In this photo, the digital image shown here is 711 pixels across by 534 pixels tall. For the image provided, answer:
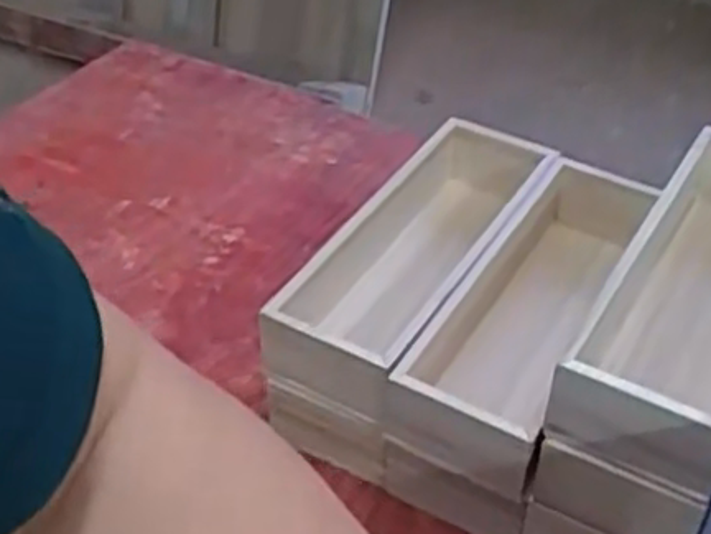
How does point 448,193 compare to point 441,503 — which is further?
point 448,193

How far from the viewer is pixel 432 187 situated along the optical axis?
85.2cm

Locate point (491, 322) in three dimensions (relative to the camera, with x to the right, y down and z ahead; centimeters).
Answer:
(10.3, 4.2, 76.0)

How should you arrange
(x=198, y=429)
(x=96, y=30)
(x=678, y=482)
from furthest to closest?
(x=96, y=30) > (x=678, y=482) > (x=198, y=429)

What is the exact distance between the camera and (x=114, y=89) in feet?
3.72

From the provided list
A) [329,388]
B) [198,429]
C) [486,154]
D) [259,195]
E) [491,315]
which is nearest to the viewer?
[198,429]

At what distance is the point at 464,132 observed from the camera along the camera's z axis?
2.767 feet

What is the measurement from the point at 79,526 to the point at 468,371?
474mm

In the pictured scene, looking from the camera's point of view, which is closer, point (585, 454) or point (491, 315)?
point (585, 454)

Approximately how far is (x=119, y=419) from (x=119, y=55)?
0.96 m

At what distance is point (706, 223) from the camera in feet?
2.43

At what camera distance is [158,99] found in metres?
1.13

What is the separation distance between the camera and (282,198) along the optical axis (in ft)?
3.19

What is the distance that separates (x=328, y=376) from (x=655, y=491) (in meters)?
0.23

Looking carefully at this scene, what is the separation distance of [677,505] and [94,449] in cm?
39.8

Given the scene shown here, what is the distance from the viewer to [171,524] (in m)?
0.27

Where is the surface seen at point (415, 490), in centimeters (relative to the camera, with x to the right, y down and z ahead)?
(4.2, 15.6, 69.8)

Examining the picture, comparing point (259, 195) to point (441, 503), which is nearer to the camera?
point (441, 503)

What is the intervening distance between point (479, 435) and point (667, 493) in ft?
0.38

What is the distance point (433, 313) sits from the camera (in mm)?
662

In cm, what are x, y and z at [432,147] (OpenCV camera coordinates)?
(6.4, -9.9, 83.1)

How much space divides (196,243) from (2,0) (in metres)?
1.30

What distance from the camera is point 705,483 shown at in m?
0.55
